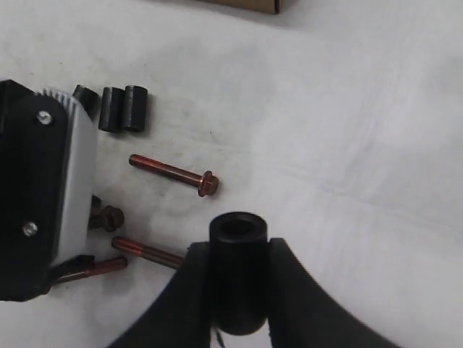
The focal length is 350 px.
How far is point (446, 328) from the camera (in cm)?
24.3
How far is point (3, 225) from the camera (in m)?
0.150
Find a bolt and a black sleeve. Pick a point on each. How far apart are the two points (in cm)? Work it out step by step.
Bolt: at (174, 175), depth ~ 27.1 cm
Black sleeve: at (238, 278), depth ~ 10.3 cm
Offset across the image ~ 5.2 cm
Depth offset = 27.1 - 10.3 = 16.8 cm
Distance = sqrt(offset across the image**2 + depth offset**2) = sqrt(5.2**2 + 16.8**2) = 17.6 cm
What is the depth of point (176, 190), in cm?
28.3
